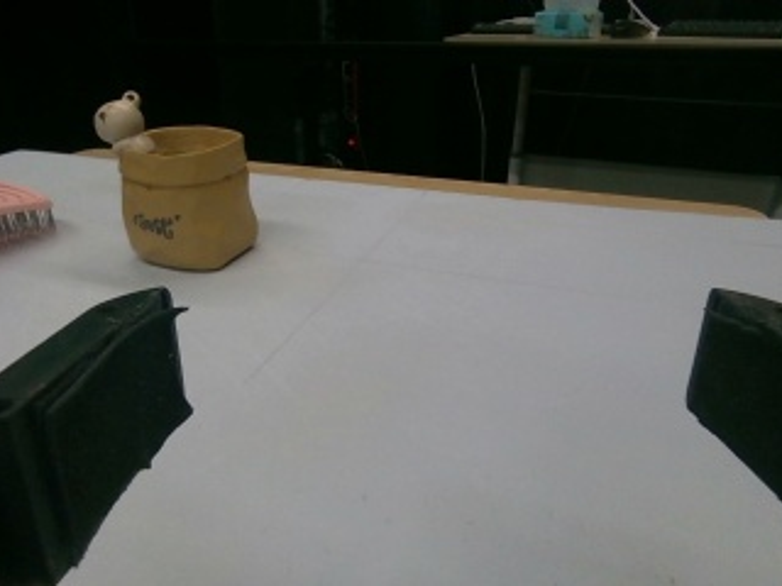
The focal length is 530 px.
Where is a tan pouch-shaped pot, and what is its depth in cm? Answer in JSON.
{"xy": [189, 203], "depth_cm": 31.7}
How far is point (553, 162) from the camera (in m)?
1.714
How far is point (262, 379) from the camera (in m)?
0.245
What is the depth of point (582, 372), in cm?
24.3
